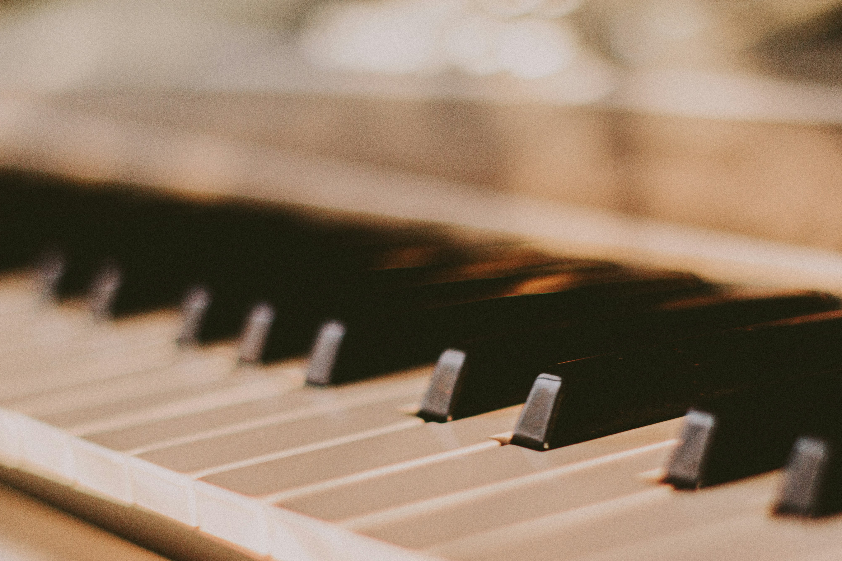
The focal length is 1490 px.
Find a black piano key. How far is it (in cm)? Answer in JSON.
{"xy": [711, 371], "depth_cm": 26.6}
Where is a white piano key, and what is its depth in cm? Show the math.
Pixel: (456, 474)
Edges: (271, 500), (677, 429)
Apparent size = sqrt((677 - 271)**2 + (500 - 429)**2) = 412 px
Real size ~ 6.7 cm
Depth = focal length * real size / apparent size = 1490 * 6.7 / 412 = 24.2 cm
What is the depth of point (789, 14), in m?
0.331
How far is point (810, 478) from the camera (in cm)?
21.7
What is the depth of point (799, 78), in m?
0.322
